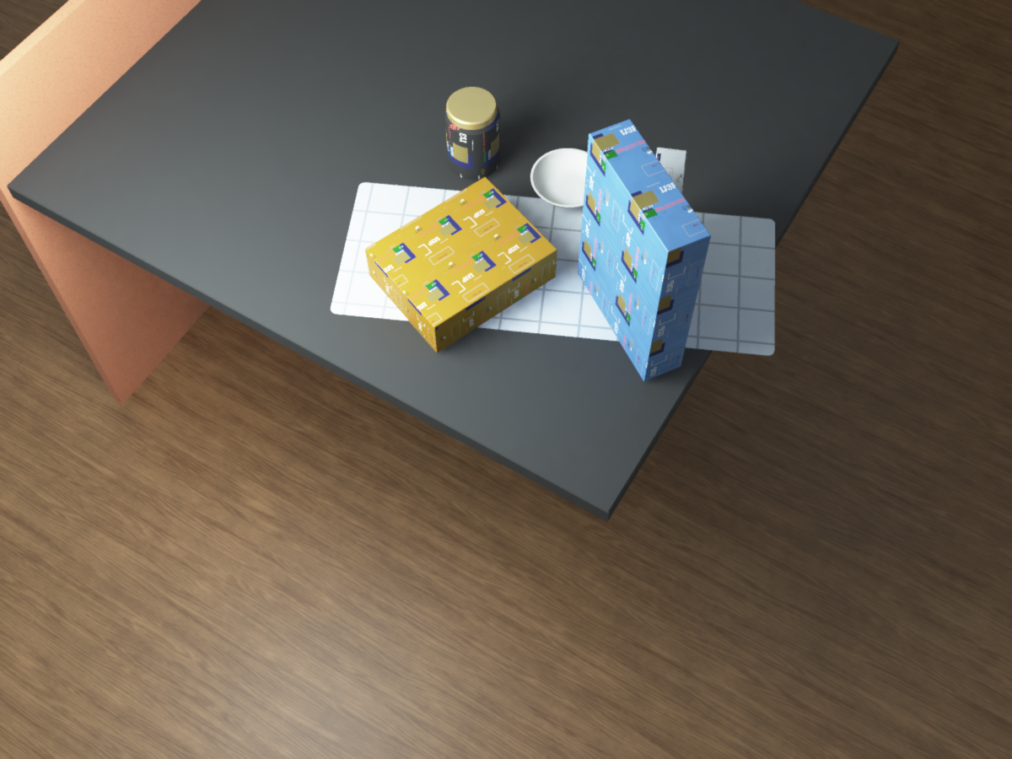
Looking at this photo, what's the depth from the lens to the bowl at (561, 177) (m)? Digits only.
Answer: 1.79
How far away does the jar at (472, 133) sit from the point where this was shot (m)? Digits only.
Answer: 1.71
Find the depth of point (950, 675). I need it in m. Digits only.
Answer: 2.07
